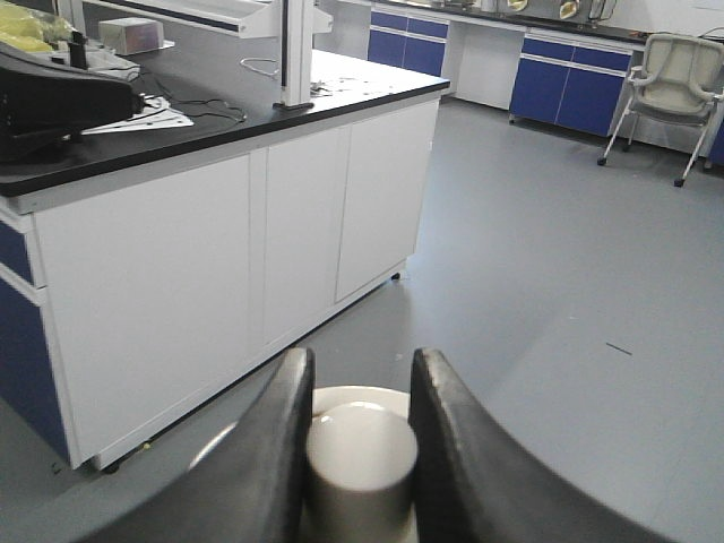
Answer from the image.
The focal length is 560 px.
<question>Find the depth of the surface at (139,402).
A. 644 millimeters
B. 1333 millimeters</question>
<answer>B</answer>
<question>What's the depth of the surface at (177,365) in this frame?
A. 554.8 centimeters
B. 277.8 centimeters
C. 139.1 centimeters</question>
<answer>C</answer>
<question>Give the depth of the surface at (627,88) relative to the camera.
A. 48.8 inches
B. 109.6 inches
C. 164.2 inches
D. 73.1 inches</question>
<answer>C</answer>
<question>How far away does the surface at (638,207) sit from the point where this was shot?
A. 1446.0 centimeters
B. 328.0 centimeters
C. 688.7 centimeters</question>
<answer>B</answer>
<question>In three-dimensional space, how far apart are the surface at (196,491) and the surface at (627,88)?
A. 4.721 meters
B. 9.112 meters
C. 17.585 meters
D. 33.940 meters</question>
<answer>A</answer>
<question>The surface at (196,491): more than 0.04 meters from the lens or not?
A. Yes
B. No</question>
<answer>A</answer>
